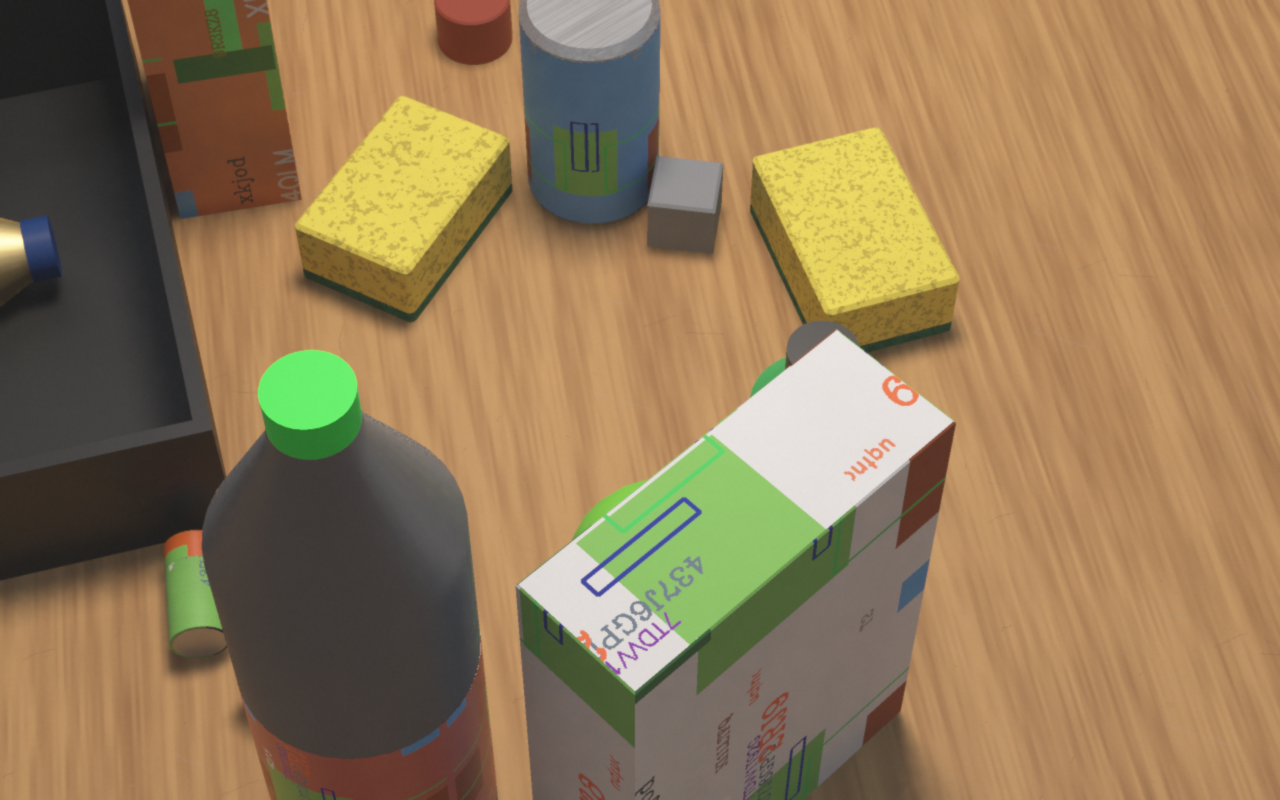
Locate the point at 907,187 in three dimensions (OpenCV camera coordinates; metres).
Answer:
(0.129, -0.102, 1.105)

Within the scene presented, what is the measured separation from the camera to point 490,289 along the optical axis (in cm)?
111.9

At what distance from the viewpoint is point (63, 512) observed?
994 millimetres

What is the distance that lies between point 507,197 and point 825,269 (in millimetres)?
176

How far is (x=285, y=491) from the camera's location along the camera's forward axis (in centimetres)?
71.1

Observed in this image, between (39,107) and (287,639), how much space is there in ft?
1.785

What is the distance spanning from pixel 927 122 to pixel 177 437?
434 millimetres

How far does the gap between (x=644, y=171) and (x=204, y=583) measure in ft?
0.990

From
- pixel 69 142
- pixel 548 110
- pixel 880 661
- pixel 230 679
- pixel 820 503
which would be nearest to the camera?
pixel 820 503

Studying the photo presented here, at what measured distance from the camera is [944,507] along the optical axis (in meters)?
1.044

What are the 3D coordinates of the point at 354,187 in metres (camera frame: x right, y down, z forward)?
(-0.138, -0.102, 1.106)

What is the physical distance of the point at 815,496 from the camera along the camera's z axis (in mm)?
791

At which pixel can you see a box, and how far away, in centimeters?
[742,598], 76.7 centimeters

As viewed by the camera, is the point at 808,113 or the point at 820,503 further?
the point at 808,113

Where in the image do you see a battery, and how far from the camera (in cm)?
(190, 599), 98.4 cm

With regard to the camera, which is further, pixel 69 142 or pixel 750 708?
pixel 69 142

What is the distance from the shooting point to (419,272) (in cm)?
108.7

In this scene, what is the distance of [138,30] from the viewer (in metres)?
1.040

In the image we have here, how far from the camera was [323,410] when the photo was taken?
0.691m
